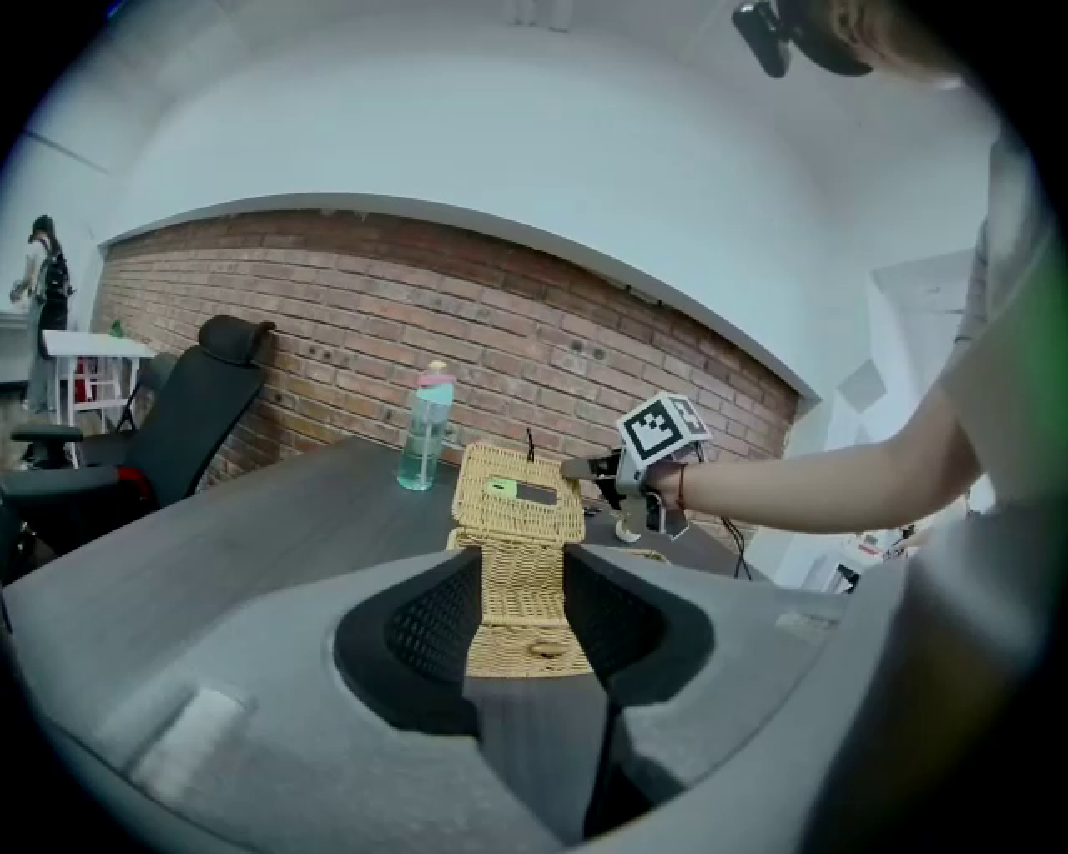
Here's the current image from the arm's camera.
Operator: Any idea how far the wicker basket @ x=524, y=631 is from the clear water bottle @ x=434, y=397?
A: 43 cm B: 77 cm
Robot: A: 43 cm
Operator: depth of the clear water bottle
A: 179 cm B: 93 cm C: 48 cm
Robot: C: 48 cm
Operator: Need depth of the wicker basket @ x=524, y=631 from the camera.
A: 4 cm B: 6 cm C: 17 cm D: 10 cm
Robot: C: 17 cm
